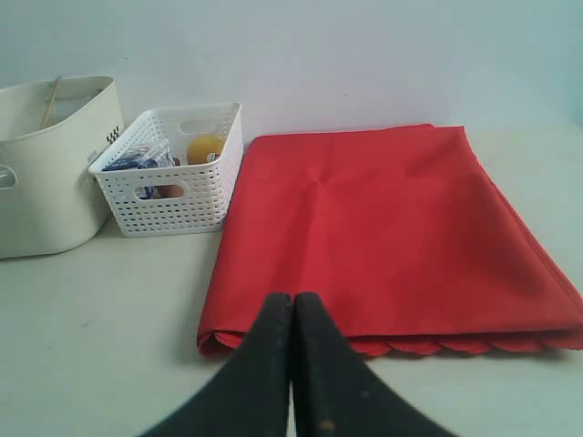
1. Give me the depth of the spot at (359, 77).
1. 38.3 cm
2. 65.0 cm
2.
2. What's nearer the camera in this picture, the spot at (430, 20) or the spot at (569, 383)?
1. the spot at (430, 20)
2. the spot at (569, 383)
2.
3. How far does the spot at (43, 211) lie from the point of view of this shot?
1. 47.3 cm
2. 6.1 cm
3. 23.9 cm
4. 12.0 cm
1.
4. Tell me if the spot at (60, 289) is farther away than the spot at (444, 329).
1. Yes
2. No
1.
5. Need depth of the spot at (98, 148) from the camera.
1. 53.4 cm
2. 30.8 cm
3. 92.7 cm
1.
